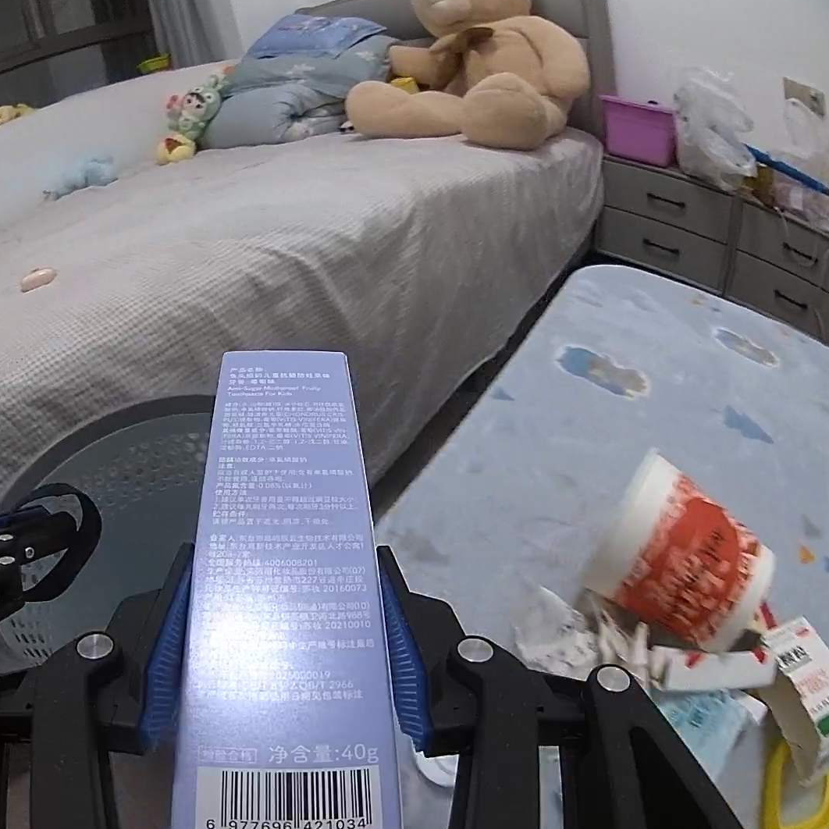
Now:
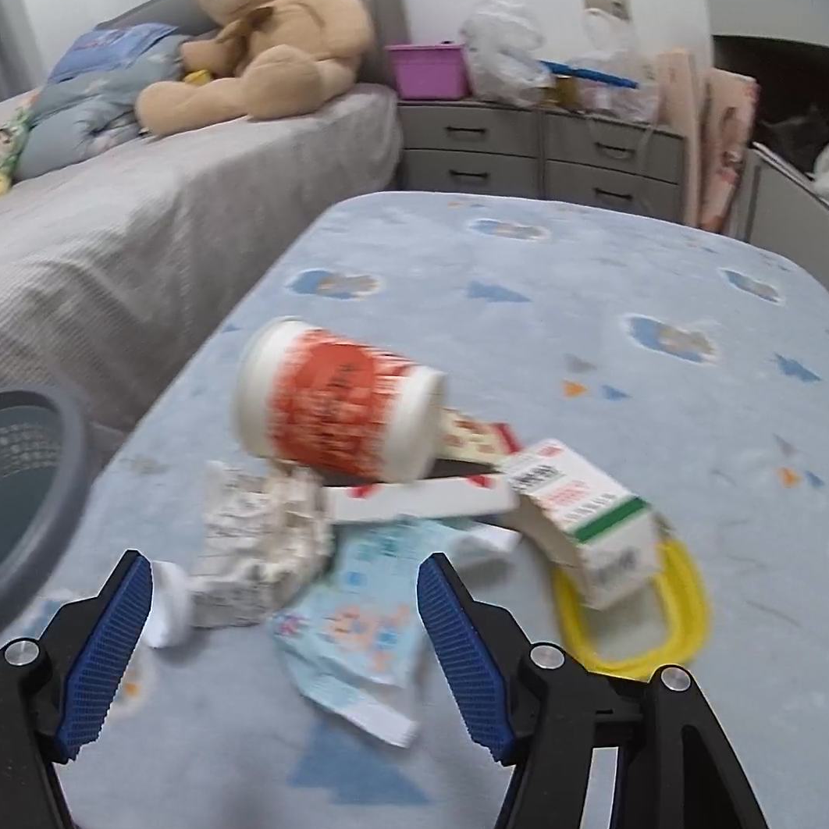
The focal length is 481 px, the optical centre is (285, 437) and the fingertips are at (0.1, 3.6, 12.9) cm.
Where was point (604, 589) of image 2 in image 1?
[818, 772]
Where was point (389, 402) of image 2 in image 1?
[745, 582]
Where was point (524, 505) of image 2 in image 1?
[781, 683]
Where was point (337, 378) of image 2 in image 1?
[708, 546]
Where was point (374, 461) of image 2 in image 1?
[707, 632]
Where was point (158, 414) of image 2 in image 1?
[429, 482]
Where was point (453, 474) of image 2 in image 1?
[747, 648]
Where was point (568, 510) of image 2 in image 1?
[815, 699]
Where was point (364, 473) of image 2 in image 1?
[693, 640]
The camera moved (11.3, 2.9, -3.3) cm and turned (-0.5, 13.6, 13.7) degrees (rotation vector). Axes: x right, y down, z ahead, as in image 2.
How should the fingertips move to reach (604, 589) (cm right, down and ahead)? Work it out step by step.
Same point in image 1: (818, 772)
Lens distortion: too large to triangulate
Estimated depth ≈ 14.3 cm
Right of the camera ≈ 11.8 cm
Down from the camera ≈ 5.6 cm
From the fingertips = (right, down, depth) - fingertips = (11.8, 5.6, 14.3) - (0.1, 3.6, 12.9) = (11.7, 2.0, 1.4) cm
Between the fingers? no
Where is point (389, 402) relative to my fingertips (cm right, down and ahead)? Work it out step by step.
Same point in image 1: (745, 582)
Lens distortion: too large to triangulate
Estimated depth ≈ 18.7 cm
Right of the camera = (x - centre x) * depth / focal length = (389 - 285) * 18.7 / 481 = 4.0 cm
Down from the camera = (y - centre y) * depth / focal length = (402 - 437) * 18.7 / 481 = -1.4 cm
From the fingertips = (right, down, depth) - fingertips = (4.0, -1.4, 18.7) - (0.1, 3.6, 12.9) = (3.9, -5.0, 5.8) cm
Between the fingers? no
